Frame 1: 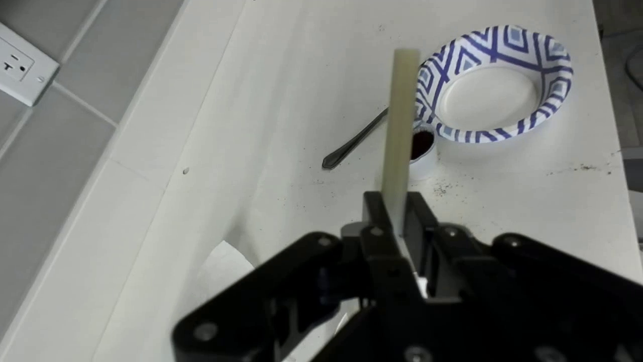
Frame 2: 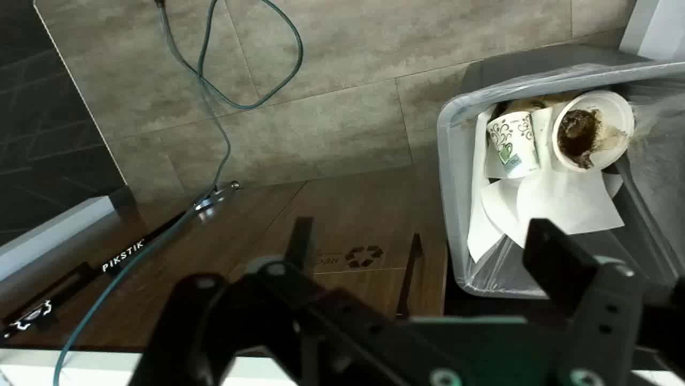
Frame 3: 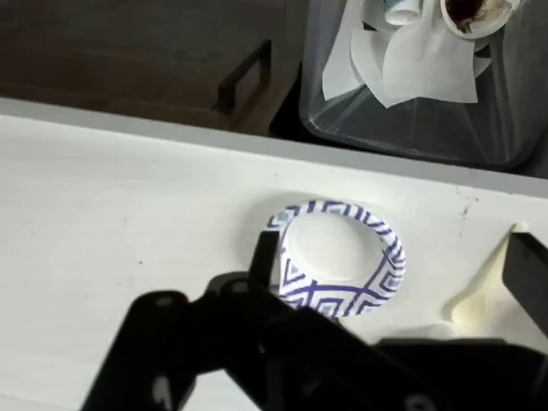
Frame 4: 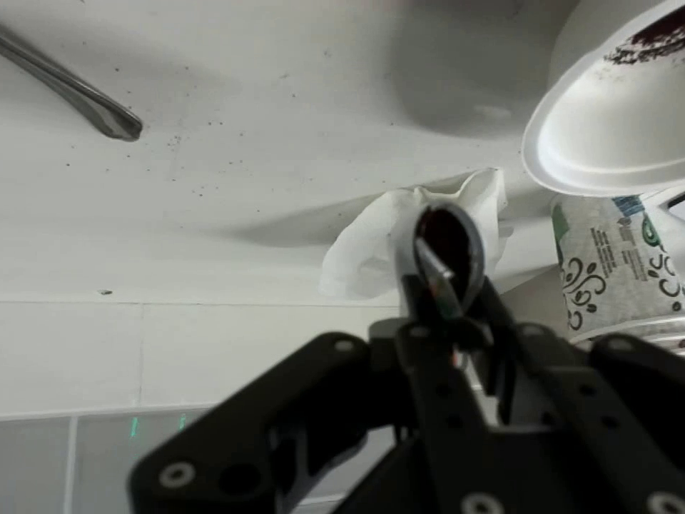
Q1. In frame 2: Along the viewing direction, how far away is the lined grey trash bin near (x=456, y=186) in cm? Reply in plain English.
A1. Estimated at 69.3 centimetres.

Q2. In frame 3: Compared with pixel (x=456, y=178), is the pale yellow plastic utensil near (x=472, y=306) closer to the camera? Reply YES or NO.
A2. NO.

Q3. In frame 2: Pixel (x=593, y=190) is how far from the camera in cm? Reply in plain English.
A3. It's about 79.1 centimetres away.

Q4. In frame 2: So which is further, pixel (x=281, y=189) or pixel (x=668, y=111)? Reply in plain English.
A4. Pixel (x=281, y=189) is more distant.

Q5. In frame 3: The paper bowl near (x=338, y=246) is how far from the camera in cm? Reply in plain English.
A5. Close to 43.8 centimetres.

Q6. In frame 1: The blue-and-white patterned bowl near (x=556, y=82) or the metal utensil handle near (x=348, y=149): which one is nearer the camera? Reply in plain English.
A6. The blue-and-white patterned bowl, by the look of it.

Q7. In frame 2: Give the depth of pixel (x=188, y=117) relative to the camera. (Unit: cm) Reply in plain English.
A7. Around 142.8 centimetres.

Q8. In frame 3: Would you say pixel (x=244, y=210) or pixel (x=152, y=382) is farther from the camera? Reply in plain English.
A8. Probably pixel (x=244, y=210).

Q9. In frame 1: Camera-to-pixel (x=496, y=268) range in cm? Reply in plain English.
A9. 10.0 centimetres from the camera.

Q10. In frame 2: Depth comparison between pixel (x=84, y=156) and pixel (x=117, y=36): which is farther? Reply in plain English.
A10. Probably pixel (x=84, y=156).

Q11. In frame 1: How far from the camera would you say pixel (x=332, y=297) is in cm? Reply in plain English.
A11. Depth: 12.2 centimetres.

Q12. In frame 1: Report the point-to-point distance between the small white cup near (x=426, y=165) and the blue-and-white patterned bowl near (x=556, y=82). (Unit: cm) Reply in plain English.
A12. Approximately 13.9 centimetres.

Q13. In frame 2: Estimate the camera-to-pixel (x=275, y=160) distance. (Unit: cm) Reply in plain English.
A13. The depth is 141.3 centimetres.

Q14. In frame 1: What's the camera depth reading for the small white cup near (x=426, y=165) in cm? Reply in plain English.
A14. 37.5 centimetres, roughly.

